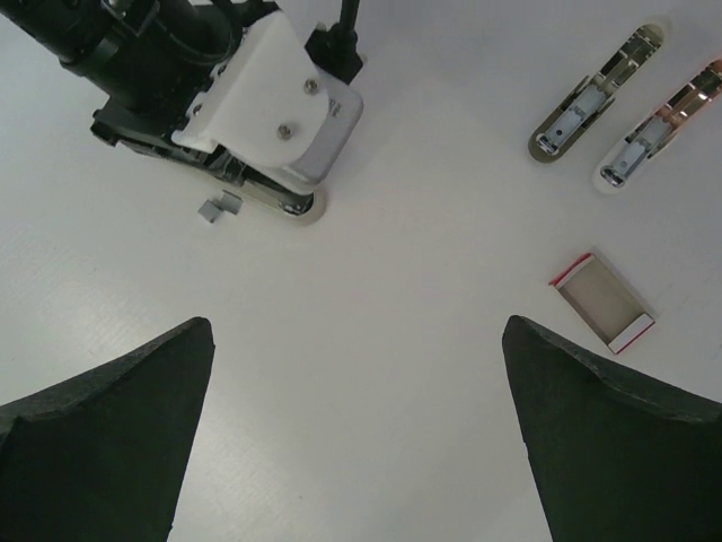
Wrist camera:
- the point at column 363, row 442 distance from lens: 356mm
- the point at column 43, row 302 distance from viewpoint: 380mm
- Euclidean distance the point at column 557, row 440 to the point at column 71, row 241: 391mm
